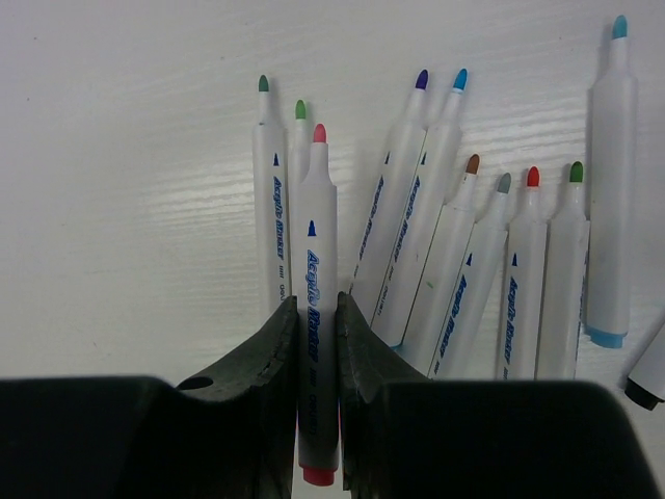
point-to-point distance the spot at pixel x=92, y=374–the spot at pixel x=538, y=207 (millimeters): 223
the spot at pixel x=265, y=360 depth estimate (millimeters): 89
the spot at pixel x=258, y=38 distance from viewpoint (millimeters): 162
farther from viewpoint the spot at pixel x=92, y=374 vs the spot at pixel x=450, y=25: spot at pixel x=92, y=374
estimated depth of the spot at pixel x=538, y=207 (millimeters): 147
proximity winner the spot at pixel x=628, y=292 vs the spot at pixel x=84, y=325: spot at pixel x=628, y=292
